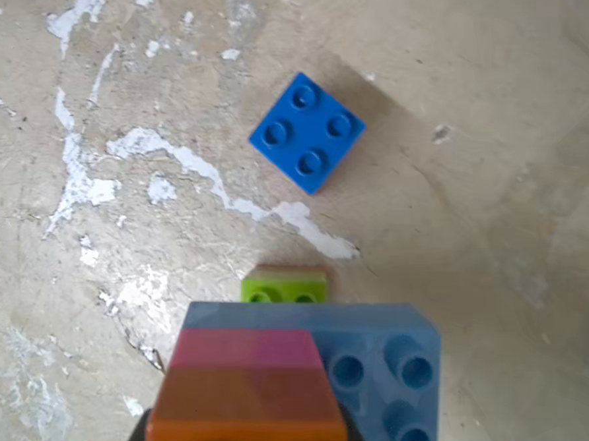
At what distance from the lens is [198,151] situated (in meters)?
0.205

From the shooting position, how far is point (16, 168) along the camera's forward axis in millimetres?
210

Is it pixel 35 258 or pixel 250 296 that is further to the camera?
pixel 35 258

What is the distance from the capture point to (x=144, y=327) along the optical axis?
0.688ft

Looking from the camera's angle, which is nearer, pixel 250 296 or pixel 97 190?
pixel 250 296

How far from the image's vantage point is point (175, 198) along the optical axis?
20.7 centimetres

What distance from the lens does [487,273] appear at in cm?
20.1

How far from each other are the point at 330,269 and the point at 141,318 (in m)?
0.092

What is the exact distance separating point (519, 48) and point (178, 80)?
150mm

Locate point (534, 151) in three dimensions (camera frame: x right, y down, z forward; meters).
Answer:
(0.098, -0.028, 0.198)

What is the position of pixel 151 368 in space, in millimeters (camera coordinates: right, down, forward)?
(-69, 65, 210)

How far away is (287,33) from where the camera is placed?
0.202 m

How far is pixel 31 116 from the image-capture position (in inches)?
8.23

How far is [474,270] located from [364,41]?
10.3 cm

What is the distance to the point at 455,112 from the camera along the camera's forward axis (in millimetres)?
199

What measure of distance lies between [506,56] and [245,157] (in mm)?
119

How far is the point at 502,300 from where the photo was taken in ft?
0.660

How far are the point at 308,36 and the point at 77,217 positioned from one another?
0.138 meters

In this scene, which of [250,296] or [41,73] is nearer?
[250,296]

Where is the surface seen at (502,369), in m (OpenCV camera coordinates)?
(0.083, 0.056, 0.202)

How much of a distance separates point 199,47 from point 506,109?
0.453 feet
